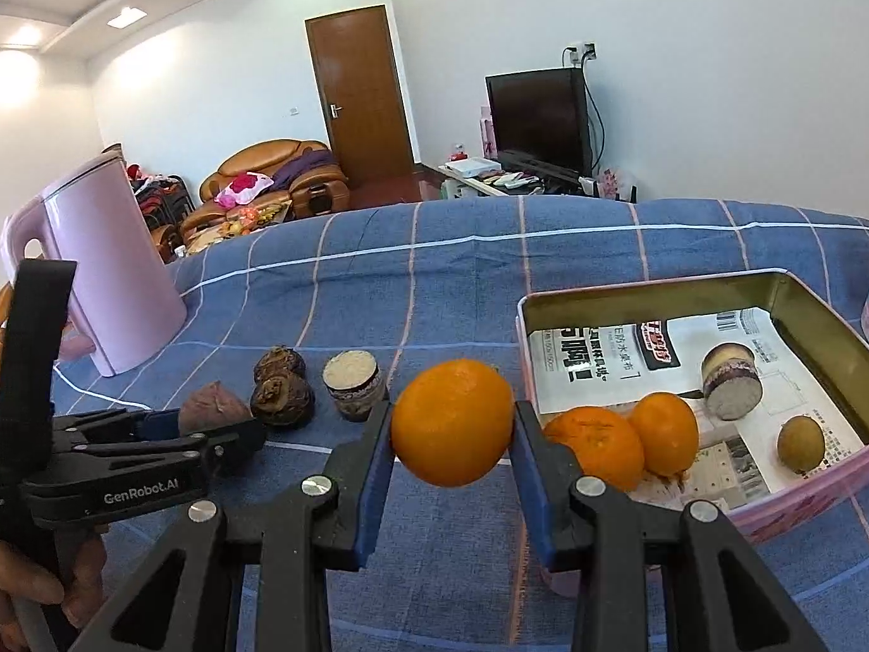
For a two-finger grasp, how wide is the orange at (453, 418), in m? About 0.037 meters, judging by the image.
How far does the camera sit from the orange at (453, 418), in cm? Roughly 10.0 centimeters.
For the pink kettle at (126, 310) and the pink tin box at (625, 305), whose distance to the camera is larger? The pink kettle lies farther out.
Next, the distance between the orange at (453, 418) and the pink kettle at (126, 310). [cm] Looks like 38.3 centimeters.
